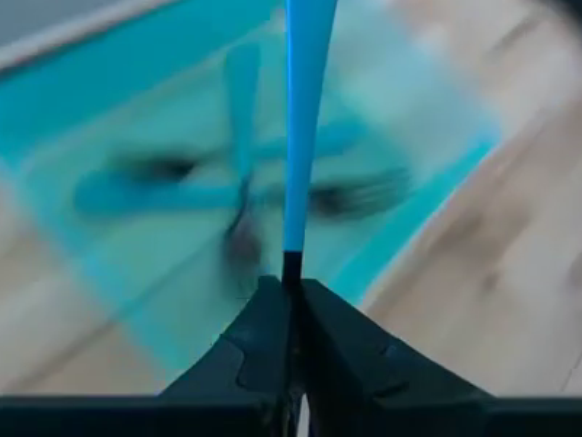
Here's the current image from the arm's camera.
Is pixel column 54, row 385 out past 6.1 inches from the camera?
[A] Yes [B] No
A
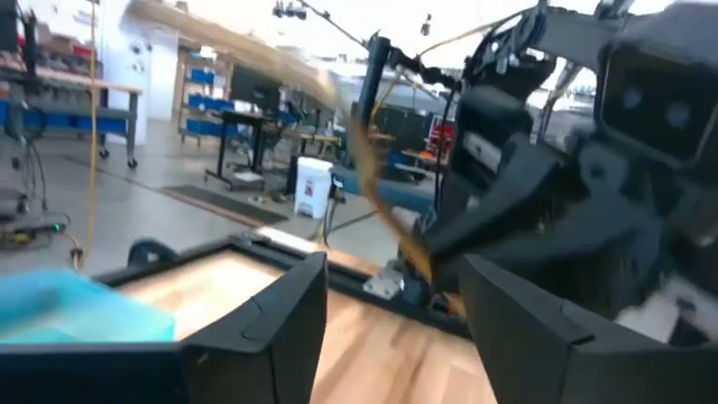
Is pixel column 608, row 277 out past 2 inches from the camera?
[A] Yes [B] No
A
